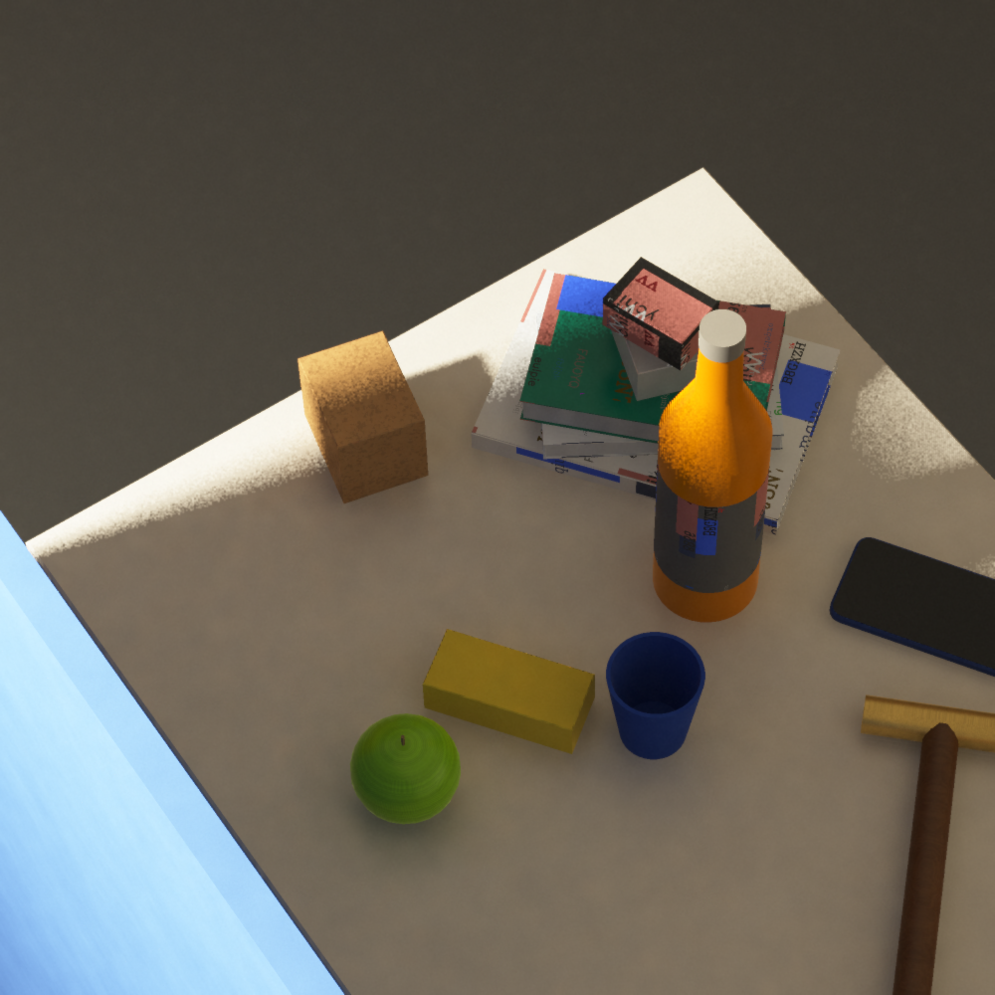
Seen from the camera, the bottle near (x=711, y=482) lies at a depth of 208 centimeters.
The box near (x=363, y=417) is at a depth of 225 centimeters.
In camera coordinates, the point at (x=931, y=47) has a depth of 341 centimeters.
